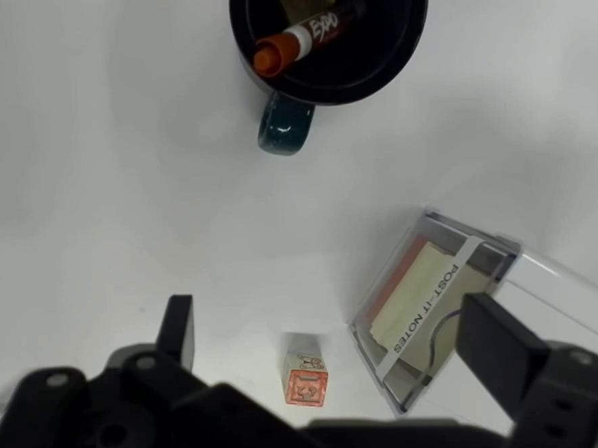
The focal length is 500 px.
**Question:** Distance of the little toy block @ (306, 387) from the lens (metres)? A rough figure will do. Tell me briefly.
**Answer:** The little toy block @ (306, 387) is at a depth of 0.39 m.

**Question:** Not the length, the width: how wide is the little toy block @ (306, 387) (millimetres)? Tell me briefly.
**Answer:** The span of the little toy block @ (306, 387) from edge to edge is 34 mm.

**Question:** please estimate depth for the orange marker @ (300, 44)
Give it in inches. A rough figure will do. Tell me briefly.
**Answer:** The distance between the lens and the orange marker @ (300, 44) is 10 in.

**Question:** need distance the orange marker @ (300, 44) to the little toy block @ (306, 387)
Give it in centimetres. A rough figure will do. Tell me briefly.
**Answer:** The estimated distance from the little toy block @ (306, 387) to the orange marker @ (300, 44) is 25 cm.

